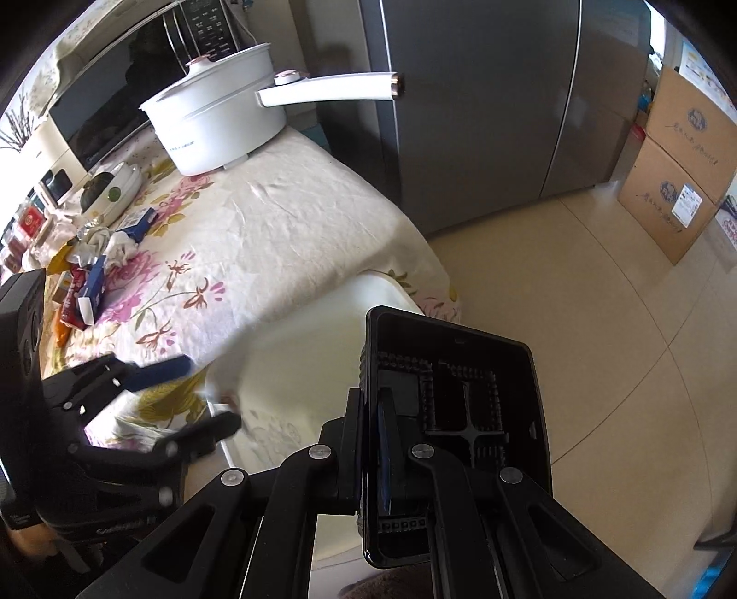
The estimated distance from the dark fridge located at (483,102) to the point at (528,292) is 38.7 centimeters.
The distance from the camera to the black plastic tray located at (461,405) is 13.4 centimeters.
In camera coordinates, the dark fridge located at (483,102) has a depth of 32.7 centimeters.
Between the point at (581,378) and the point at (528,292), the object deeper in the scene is the point at (528,292).
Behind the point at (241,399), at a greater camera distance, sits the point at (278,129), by 7.6 centimeters.
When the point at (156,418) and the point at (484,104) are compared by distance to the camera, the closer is the point at (156,418).
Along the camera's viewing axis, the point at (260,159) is 35.3 centimeters out.
